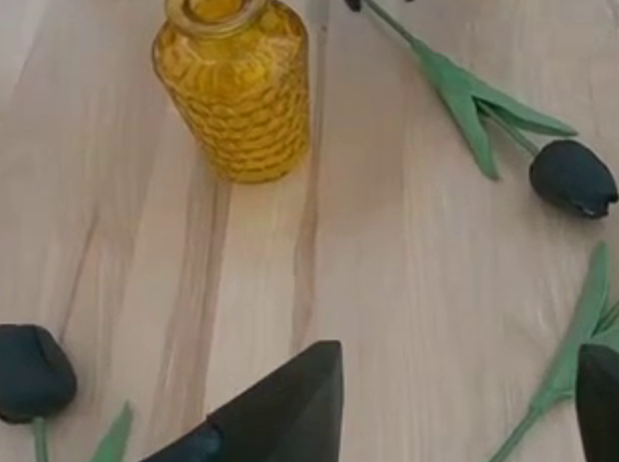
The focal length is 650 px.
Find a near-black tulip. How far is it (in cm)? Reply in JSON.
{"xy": [571, 181], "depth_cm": 31.7}
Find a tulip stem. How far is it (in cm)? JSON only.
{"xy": [37, 421], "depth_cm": 28.2}
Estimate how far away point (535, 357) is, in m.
0.303
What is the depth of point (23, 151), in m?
0.360
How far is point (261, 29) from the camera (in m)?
0.289
